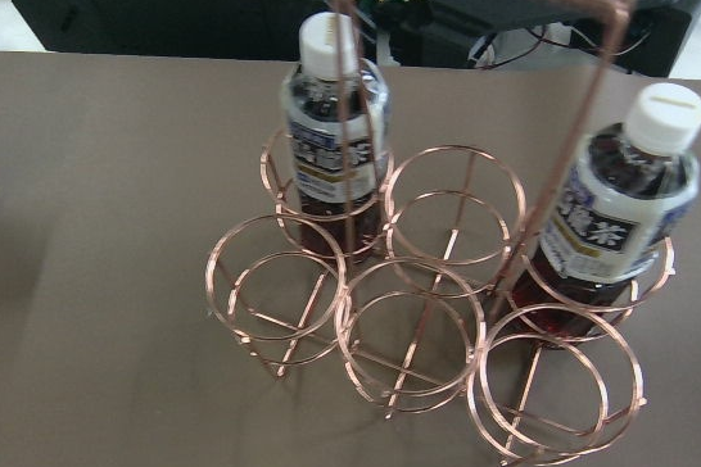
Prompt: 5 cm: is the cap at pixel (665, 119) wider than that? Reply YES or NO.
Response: NO

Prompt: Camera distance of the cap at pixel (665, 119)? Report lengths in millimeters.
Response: 269 mm

